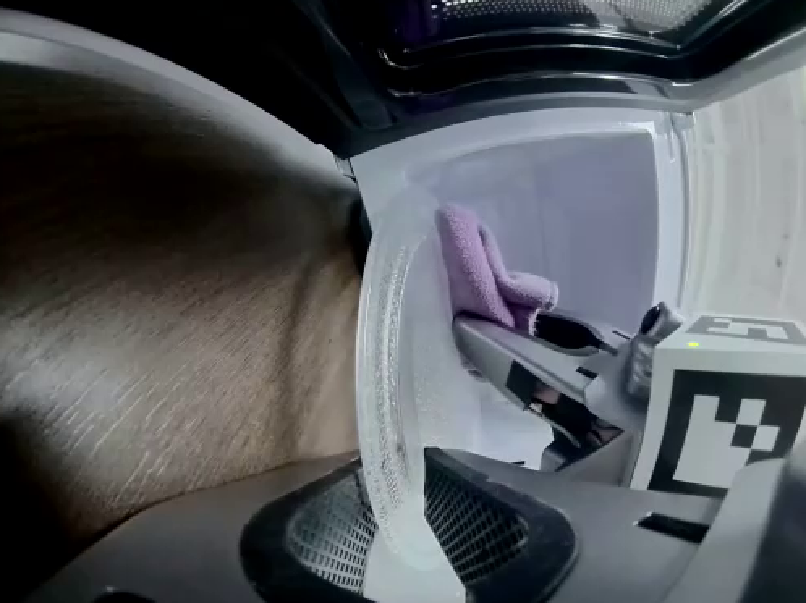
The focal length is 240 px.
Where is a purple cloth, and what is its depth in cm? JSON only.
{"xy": [486, 290], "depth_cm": 14.5}
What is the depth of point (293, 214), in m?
0.110
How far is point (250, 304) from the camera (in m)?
0.078
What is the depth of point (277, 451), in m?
0.077
